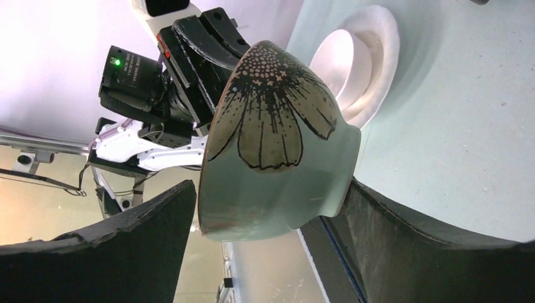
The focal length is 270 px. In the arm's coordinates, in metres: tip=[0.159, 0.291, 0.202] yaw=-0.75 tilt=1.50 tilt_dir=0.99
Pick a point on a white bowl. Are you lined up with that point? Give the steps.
White bowl: at (340, 64)
Going straight down, the gripper lands at: (493, 218)
Gap right in the picture ≈ -0.087 m
Gap up in the picture ≈ 0.234 m
Picture right, in the arm's axes = (cos(yaw), sin(yaw)) = (cos(-0.75), sin(-0.75)) = (0.732, -0.682)
Picture up, in the arm's axes = (-sin(yaw), cos(yaw)) = (0.682, 0.732)
Move = gap right × picture right + gap up × picture up = -0.087 × (0.732, -0.682) + 0.234 × (0.682, 0.732) = (0.096, 0.231) m
Target = tip + move = (0.159, 0.291) + (0.096, 0.231) = (0.255, 0.522) m
Length of the move = √(0.096² + 0.231²) = 0.250 m
Lined up (within 0.02 m)? 0.250 ≥ 0.02, so no
